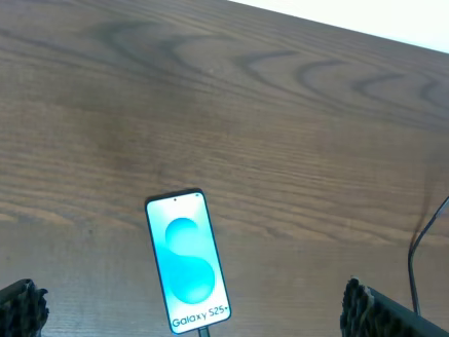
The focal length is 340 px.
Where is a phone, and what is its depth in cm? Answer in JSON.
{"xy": [197, 304], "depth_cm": 38.9}
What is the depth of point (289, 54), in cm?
50.9
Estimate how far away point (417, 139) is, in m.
0.540
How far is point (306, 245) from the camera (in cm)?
45.0
